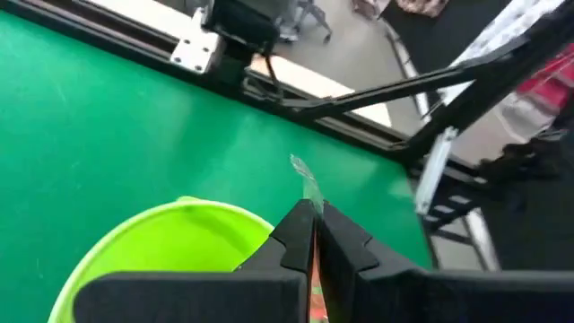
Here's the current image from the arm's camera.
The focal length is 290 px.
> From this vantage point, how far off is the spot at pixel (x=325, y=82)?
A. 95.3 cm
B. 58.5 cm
B.
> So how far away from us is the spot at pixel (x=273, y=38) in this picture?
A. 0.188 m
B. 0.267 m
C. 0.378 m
C.
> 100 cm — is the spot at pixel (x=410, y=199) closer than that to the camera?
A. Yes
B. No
A.
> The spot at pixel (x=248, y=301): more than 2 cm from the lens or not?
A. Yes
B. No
A.
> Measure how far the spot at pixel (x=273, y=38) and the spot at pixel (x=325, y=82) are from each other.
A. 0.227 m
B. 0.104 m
A.
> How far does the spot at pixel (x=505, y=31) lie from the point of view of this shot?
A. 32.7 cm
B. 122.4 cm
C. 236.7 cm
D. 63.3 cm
C.
